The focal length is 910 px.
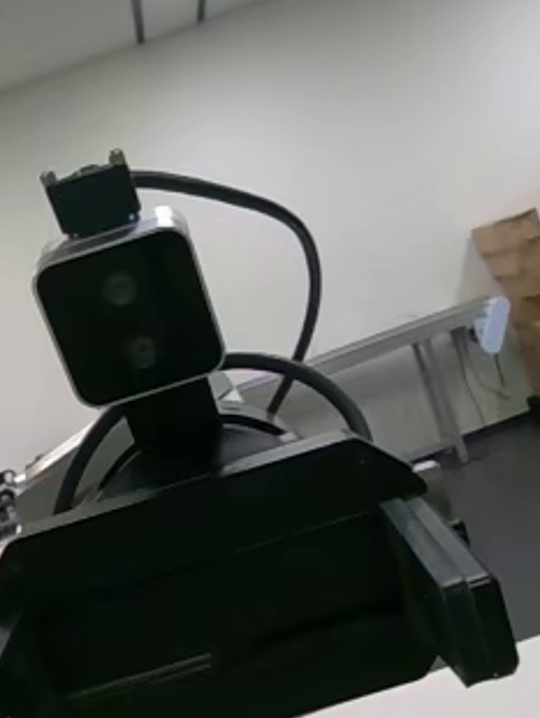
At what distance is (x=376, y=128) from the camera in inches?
209.94

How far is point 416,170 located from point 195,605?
5.299 m

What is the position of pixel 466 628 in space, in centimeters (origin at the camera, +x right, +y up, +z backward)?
(3.6, -4.9, -16.3)

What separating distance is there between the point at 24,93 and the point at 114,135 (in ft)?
1.786

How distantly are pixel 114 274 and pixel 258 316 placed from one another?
16.284 ft

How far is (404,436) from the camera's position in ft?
17.792

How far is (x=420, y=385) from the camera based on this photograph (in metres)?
5.430

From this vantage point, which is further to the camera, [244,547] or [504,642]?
[244,547]

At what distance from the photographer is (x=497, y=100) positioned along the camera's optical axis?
536.4 centimetres

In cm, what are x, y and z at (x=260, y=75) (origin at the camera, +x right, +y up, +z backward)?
(-5.6, 157.4, -530.1)

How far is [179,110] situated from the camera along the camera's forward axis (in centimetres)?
526.6

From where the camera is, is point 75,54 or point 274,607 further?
point 75,54

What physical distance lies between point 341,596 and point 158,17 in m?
5.208

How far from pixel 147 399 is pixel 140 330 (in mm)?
34

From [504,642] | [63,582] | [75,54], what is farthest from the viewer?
[75,54]

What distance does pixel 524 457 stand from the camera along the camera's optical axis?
15.649 feet

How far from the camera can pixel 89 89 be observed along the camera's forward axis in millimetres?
5225

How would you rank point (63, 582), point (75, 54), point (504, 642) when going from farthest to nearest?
point (75, 54), point (63, 582), point (504, 642)

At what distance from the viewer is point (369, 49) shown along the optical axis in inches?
210.12

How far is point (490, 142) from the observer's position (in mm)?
5358

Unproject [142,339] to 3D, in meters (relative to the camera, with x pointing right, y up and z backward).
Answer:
(-0.033, 0.005, -0.239)

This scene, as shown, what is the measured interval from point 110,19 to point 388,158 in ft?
5.511
